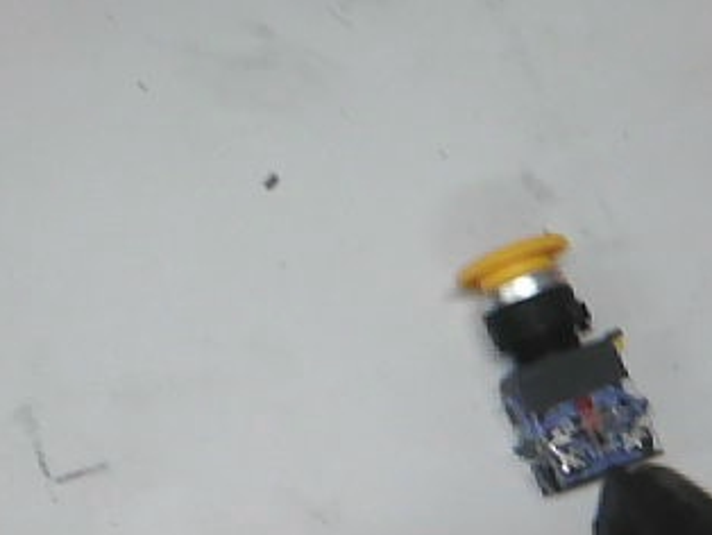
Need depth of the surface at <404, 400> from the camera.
approximately 35 cm
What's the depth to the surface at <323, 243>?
approximately 37 cm
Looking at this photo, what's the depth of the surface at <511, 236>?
approximately 38 cm
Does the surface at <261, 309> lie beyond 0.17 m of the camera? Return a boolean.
true
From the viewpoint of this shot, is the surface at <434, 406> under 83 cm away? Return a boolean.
true
